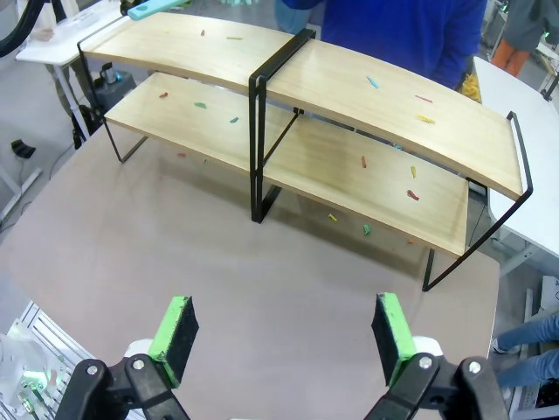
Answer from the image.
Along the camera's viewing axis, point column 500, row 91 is 45.7 inches out.
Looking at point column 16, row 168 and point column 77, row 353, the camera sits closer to point column 77, row 353.
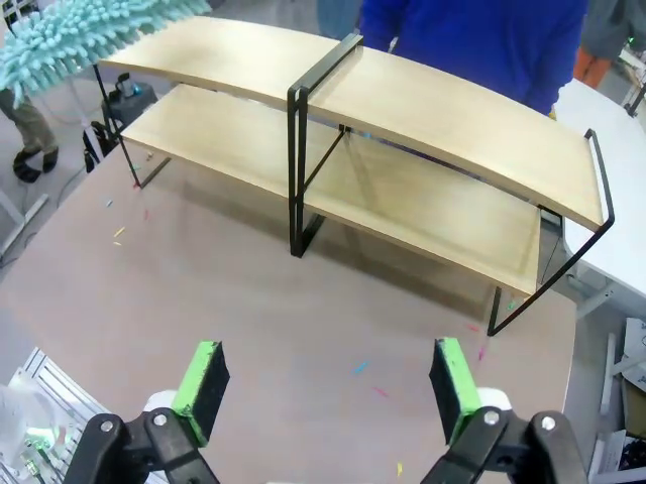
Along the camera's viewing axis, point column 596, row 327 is 61.5 inches out.
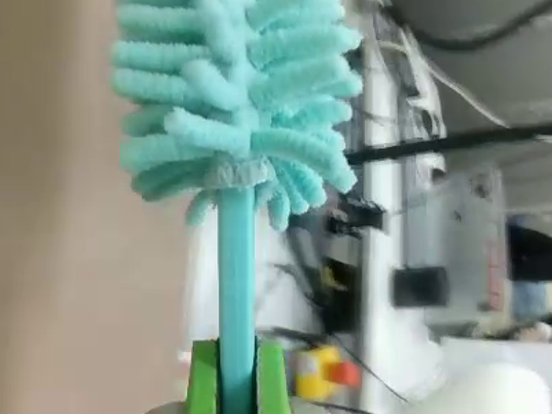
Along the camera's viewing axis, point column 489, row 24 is 114.2 inches out.
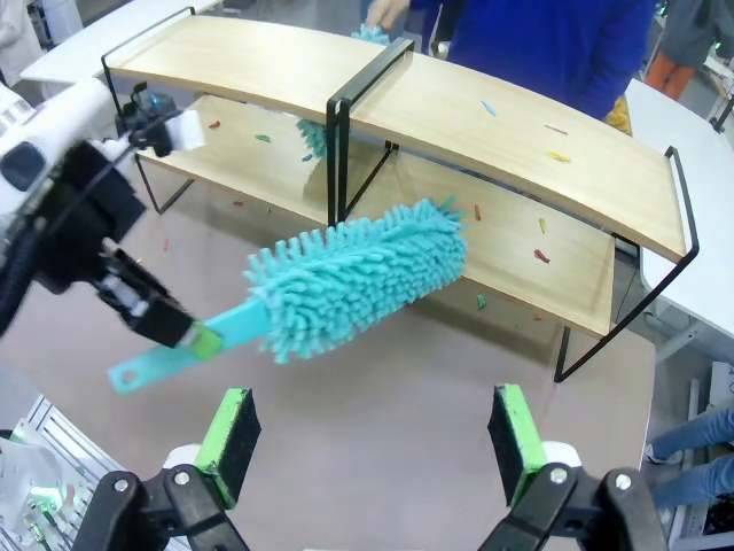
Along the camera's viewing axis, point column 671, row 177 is 16.7 inches out.
